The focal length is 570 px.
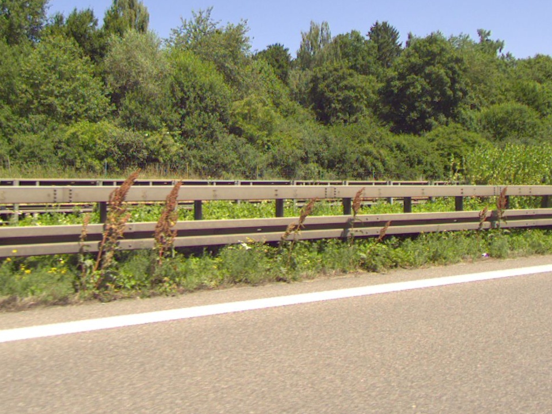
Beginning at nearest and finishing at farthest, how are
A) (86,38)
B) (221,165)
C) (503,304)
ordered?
1. (503,304)
2. (221,165)
3. (86,38)

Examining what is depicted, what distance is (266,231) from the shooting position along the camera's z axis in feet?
25.2

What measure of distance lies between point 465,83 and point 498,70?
8.48m

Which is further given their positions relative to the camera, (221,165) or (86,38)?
(86,38)

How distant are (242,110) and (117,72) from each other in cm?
966

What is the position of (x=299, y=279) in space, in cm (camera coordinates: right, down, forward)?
(26, 84, 714)

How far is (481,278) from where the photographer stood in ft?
25.8

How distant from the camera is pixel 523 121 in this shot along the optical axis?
62512mm

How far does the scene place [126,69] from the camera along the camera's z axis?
38.7 metres

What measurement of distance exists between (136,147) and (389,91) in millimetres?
40211

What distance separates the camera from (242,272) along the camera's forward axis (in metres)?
6.93

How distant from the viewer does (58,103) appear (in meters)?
33.7

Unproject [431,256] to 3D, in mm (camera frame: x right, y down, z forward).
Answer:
(2281, 690, 8970)

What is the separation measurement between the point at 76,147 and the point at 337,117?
32614 millimetres

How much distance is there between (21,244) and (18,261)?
0.20 metres

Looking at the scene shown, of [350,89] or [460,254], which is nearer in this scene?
[460,254]

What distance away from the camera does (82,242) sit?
5982mm

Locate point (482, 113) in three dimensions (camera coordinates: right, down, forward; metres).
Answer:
(21.97, -9.81, 64.37)

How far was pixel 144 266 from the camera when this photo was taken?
6.30 metres

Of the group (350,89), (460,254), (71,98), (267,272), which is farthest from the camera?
(350,89)

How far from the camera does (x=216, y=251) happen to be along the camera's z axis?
7277mm

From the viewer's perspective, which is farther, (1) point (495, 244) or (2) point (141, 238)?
(1) point (495, 244)

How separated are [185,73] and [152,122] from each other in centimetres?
496
